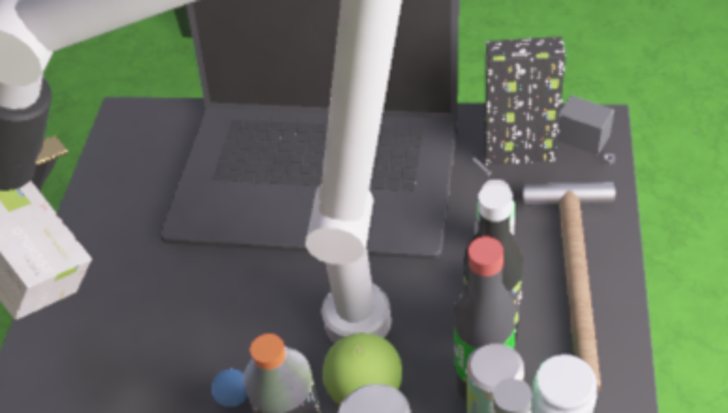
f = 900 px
The picture puts the laptop located at (286, 107) at a depth of 125.1 centimetres.
The estimated depth of the point at (526, 398) from the camera is 68.8 centimetres.
In this image, the depth of the point at (299, 368) is roughly 84.7 centimetres.
The vector from the point at (526, 398) to the laptop located at (286, 107) has a length of 67.2 centimetres.
Of the point at (242, 224) and the point at (580, 383), the more remote from the camera is the point at (242, 224).
